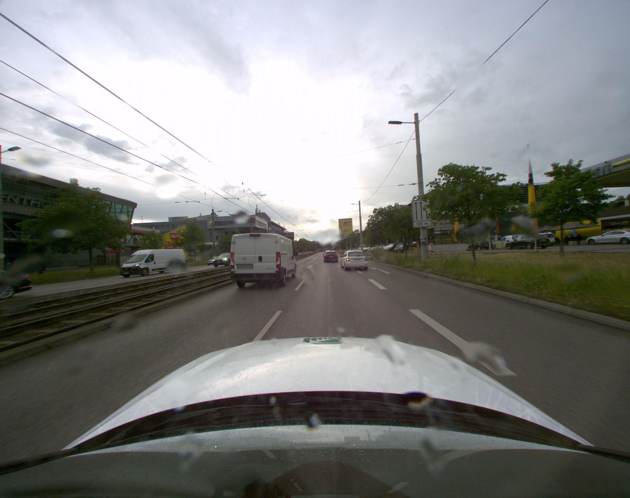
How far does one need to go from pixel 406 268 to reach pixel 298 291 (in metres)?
10.2

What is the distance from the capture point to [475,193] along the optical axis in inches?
408

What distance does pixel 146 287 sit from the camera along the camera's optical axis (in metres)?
11.1

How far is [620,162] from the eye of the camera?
14115 mm

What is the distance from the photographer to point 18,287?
10.5 m

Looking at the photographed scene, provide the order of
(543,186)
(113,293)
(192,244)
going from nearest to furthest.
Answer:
1. (113,293)
2. (543,186)
3. (192,244)

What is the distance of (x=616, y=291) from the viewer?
493 cm

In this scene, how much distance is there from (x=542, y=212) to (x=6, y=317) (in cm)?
2444

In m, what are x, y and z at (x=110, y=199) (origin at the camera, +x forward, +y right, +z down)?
(50.57, -44.81, -10.26)

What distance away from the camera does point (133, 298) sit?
8426mm

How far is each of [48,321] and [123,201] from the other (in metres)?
62.8

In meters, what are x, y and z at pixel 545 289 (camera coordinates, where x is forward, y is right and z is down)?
(6.33, 6.07, 1.12)

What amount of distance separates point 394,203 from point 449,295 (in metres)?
11.4

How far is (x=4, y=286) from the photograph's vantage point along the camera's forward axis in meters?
10.1

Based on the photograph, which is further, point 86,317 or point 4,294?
point 4,294

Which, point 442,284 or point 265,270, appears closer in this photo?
point 265,270

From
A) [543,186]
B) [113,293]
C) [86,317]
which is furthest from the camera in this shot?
[543,186]

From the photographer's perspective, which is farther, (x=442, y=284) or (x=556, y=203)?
(x=556, y=203)

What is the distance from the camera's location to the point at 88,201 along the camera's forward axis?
2688 centimetres

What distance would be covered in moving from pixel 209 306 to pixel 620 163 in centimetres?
2340

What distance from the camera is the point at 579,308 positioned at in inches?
200

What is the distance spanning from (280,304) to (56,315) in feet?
20.4

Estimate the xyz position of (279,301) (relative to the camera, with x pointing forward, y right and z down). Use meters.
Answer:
(6.98, -1.17, 1.58)
